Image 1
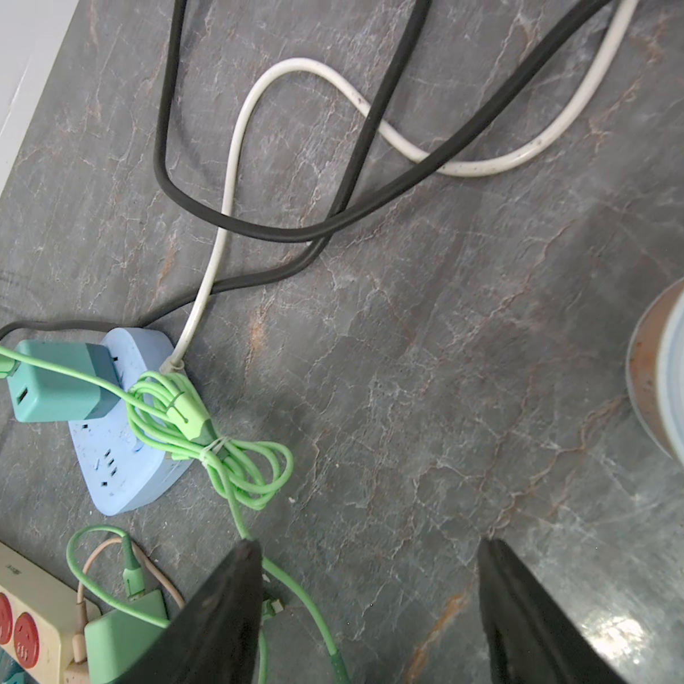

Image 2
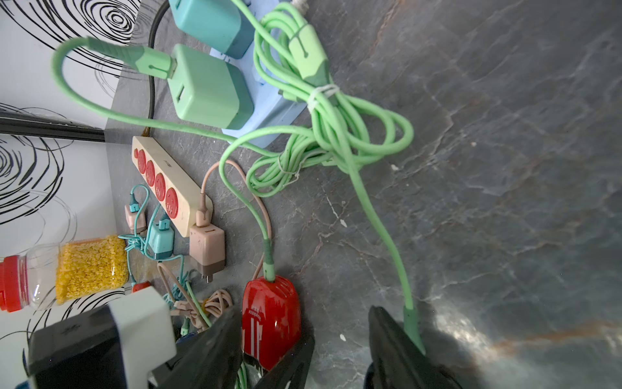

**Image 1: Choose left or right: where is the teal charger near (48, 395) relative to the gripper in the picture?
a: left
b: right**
a

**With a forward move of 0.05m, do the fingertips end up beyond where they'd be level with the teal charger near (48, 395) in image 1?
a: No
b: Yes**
a

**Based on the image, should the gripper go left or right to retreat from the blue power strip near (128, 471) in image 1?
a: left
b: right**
b

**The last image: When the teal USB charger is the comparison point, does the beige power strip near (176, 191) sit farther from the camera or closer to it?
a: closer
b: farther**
b

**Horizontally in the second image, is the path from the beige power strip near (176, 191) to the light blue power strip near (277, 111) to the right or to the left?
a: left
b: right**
b

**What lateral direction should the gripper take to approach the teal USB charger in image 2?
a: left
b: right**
a

